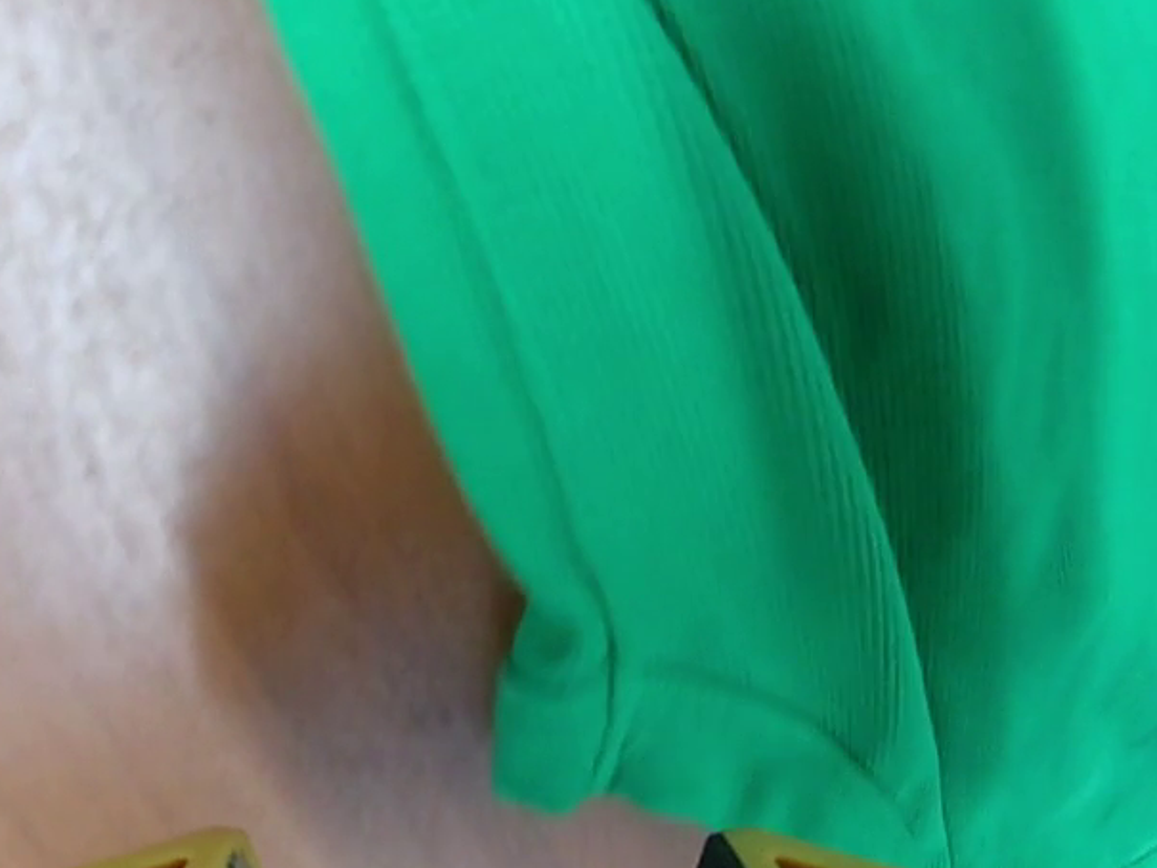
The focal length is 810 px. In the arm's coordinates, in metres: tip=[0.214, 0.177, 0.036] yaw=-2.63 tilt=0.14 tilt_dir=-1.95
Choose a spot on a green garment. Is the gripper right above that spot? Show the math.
Green garment: at (676, 389)
Where the gripper would land: (496, 717)
Offset right in the image: about 0.023 m
Offset up in the image: about 0.049 m
Image right, in the arm's axes = (cos(yaw), sin(yaw)) = (cos(-2.63), sin(-2.63)) = (-0.872, -0.490)
Image up, in the arm's axes = (-sin(yaw), cos(yaw)) = (0.490, -0.872)
Move = offset right * image right + offset up * image up = 0.023 * (-0.872, -0.490) + 0.049 * (0.490, -0.872) = (0.004, -0.054) m
Goal = tip + move = (0.214, 0.177) + (0.004, -0.054) = (0.218, 0.123) m
Length of the move = sqrt(0.004^2 + (-0.054)^2) = 0.054 m
Lined up (within 0.02 m)? 0.054 >= 0.02, so no
